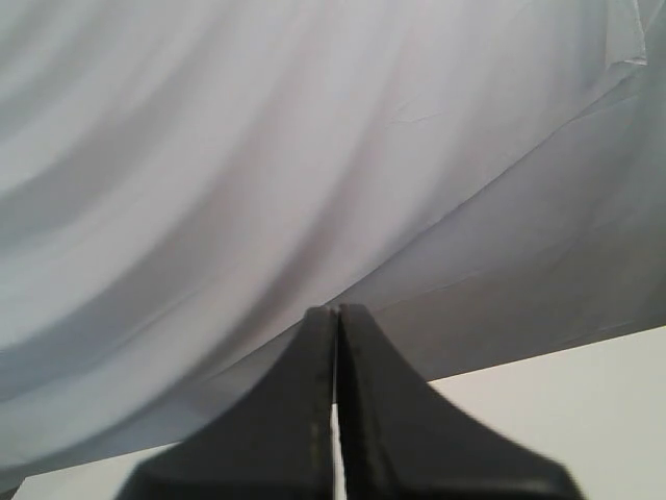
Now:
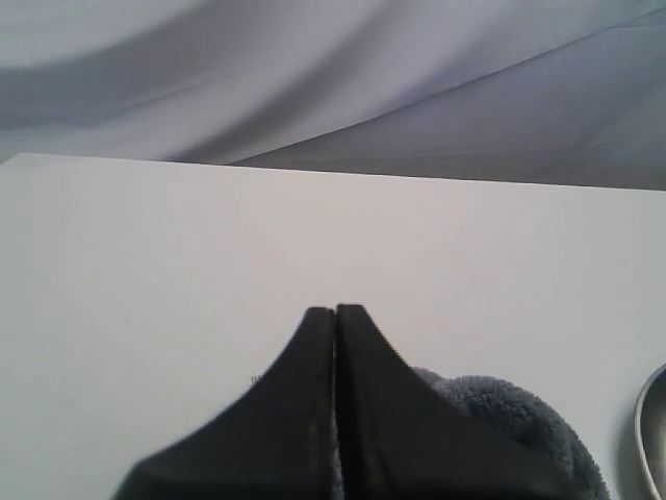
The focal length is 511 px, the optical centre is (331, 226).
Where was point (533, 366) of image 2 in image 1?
out of view
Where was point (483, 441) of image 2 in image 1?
on the gripper
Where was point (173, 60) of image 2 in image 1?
[158, 288]
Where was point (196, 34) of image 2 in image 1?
[173, 259]
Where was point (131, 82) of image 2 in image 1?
[123, 320]
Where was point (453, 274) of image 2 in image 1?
out of view
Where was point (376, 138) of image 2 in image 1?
[376, 290]
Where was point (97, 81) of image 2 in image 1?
[89, 330]
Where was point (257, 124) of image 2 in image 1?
[256, 316]
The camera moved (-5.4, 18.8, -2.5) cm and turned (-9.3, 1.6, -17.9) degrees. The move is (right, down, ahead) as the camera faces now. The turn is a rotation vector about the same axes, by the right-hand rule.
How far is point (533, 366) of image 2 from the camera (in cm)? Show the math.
Match in image 1: out of view, so can't triangulate
Depth ≈ 37.8 cm
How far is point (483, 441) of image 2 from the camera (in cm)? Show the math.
Match in image 1: it moves with the camera, so can't triangulate
Depth ≈ 6.4 cm
